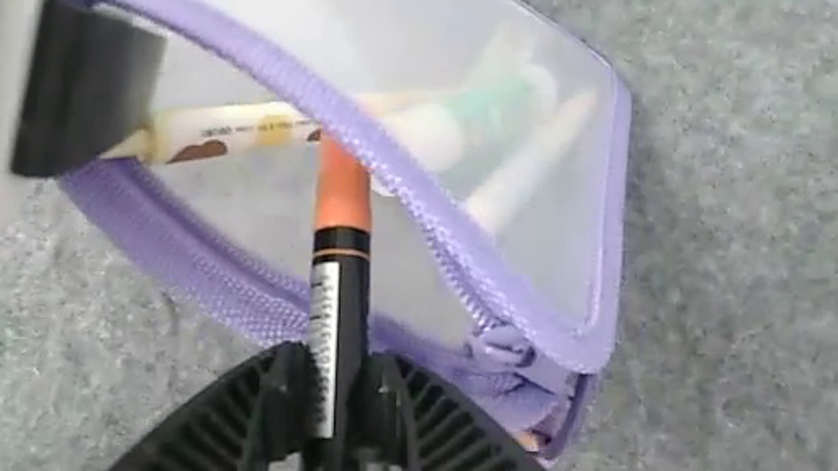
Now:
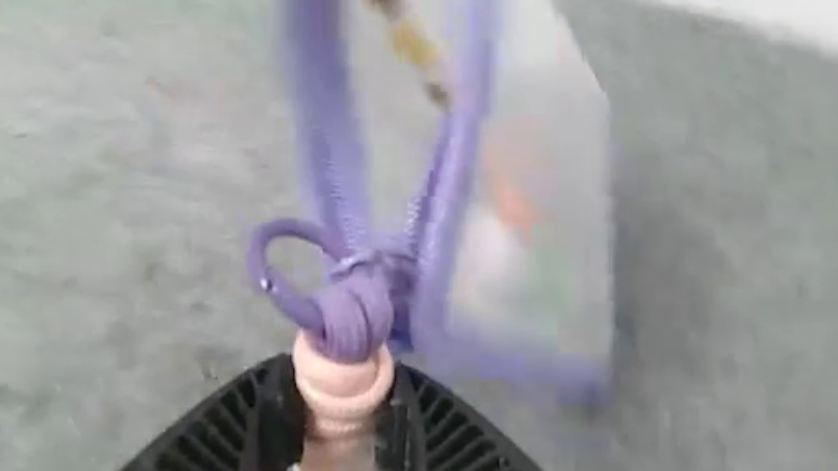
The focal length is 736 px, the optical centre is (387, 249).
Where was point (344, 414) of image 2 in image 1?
moved
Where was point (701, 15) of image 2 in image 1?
out of view
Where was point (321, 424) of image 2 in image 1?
moved
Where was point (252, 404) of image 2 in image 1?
on the gripper
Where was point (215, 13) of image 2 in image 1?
out of view
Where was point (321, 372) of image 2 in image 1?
moved
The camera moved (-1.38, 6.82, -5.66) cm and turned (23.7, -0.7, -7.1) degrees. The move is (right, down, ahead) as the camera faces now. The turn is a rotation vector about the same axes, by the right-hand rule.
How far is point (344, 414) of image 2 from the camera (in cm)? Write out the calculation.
Same point in image 1: it moved, so can't triangulate
Depth by eye ≈ 12.1 cm
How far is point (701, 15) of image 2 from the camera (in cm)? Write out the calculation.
Same point in image 1: out of view, so can't triangulate
Depth by eye ≈ 42.7 cm
